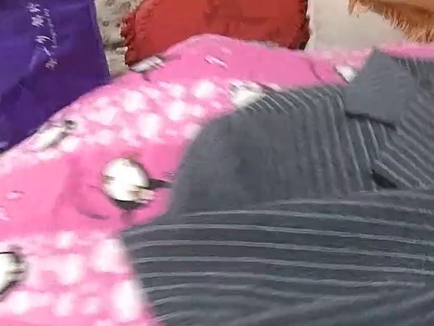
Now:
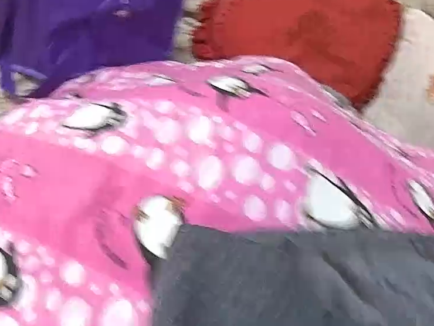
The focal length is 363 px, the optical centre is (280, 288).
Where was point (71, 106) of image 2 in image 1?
[33, 139]
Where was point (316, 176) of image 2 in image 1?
[239, 90]
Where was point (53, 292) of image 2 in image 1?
[51, 259]
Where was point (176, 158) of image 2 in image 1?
[121, 129]
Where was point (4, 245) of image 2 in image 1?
[7, 248]
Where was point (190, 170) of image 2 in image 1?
[134, 131]
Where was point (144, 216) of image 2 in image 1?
[110, 178]
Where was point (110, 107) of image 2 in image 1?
[62, 124]
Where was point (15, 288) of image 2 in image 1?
[22, 269]
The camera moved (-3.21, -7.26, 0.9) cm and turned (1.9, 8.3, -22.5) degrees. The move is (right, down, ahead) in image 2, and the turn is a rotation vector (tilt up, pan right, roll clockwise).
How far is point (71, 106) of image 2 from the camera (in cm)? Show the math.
Same point in image 1: (33, 139)
Lens distortion: too large to triangulate
Depth by eye ≈ 22.5 cm
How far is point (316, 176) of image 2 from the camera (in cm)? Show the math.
Same point in image 1: (239, 90)
Lens distortion: too large to triangulate
Depth by eye ≈ 23.5 cm
